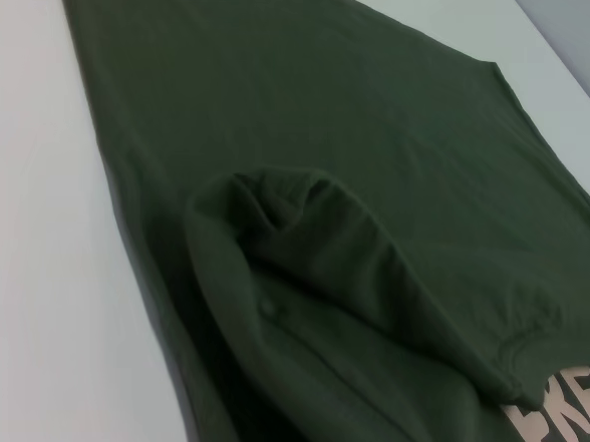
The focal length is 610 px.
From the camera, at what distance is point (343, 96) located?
428 millimetres

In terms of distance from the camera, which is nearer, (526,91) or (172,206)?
(172,206)

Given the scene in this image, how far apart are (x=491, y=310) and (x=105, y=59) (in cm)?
25.1

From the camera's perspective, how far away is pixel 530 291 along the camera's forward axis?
1.315 ft

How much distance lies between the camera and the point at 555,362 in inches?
14.56

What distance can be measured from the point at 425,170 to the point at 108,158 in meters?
0.246

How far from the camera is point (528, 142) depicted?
62.4 centimetres

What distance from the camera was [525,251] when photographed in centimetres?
44.6

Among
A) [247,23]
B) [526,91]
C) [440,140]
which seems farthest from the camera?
[526,91]

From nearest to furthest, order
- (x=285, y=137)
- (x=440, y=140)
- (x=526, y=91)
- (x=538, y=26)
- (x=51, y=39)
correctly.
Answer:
(x=51, y=39) → (x=285, y=137) → (x=440, y=140) → (x=526, y=91) → (x=538, y=26)

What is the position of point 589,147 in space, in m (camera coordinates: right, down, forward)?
(0.371, -0.093, 0.779)

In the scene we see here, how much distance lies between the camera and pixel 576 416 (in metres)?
0.349

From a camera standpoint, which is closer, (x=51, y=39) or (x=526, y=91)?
(x=51, y=39)

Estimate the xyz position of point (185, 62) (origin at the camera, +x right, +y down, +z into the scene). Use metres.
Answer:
(-0.059, -0.085, 0.332)

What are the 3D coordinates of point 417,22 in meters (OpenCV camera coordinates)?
(0.131, -0.211, 0.656)

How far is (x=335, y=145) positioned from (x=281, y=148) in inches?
2.14

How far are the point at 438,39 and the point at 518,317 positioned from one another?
384 mm

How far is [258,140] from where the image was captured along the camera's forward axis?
1.073ft

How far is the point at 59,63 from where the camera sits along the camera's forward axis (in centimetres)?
27.2

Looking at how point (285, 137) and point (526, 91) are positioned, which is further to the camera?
point (526, 91)

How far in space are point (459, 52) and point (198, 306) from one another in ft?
1.778

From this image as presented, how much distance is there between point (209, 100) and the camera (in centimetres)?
32.3

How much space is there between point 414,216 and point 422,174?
2.12 inches
